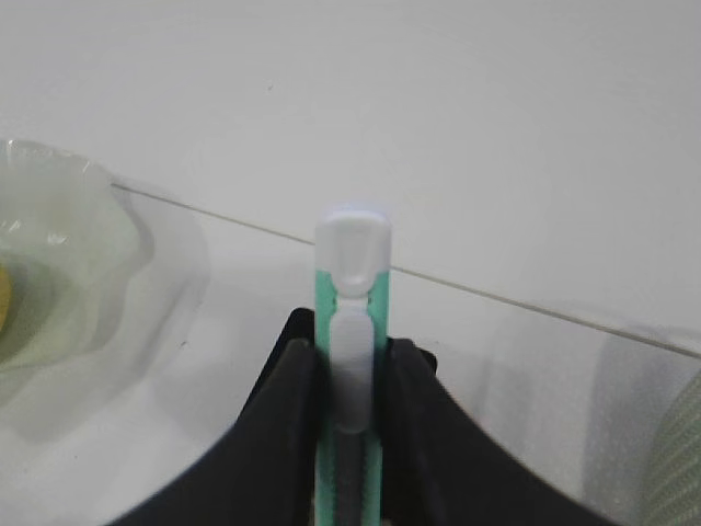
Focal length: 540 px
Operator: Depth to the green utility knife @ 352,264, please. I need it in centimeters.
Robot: About 10.6cm from the camera.
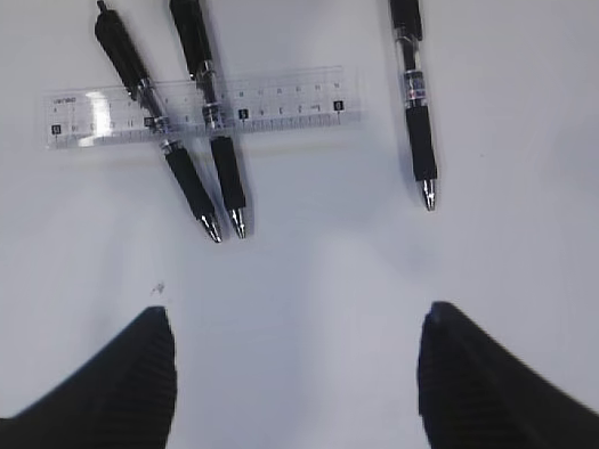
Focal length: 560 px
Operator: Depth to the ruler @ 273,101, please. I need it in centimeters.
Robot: About 29.3cm from the camera.
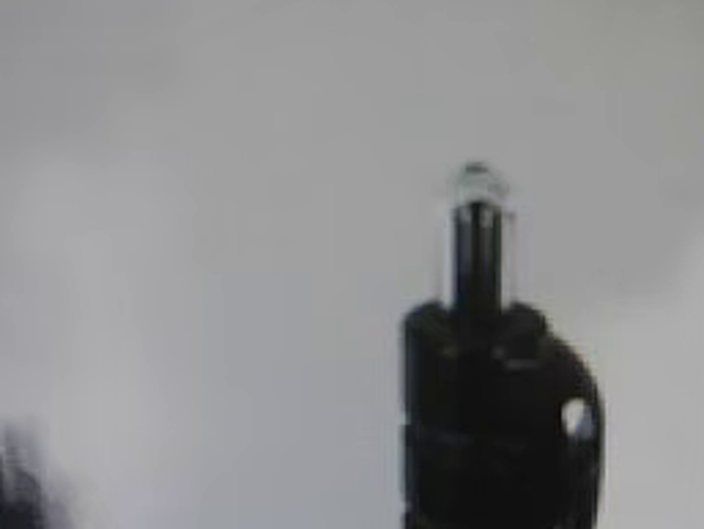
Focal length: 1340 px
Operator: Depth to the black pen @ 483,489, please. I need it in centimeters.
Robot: About 9.9cm from the camera.
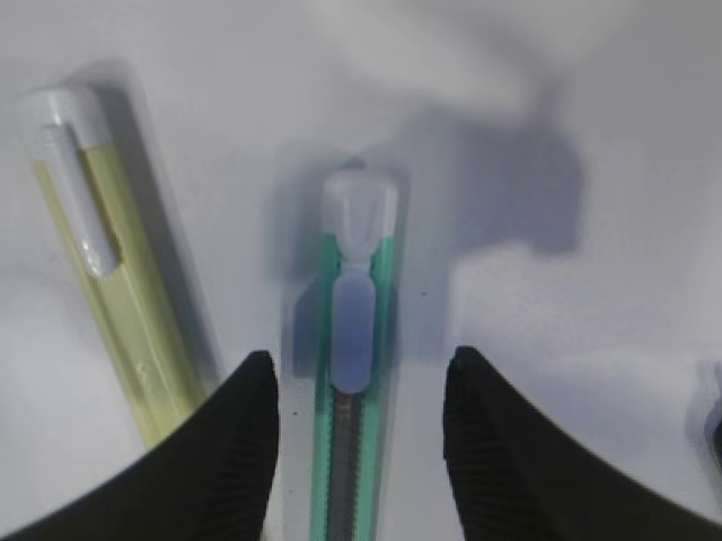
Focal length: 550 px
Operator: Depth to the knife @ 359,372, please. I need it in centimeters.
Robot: About 12.0cm from the camera.
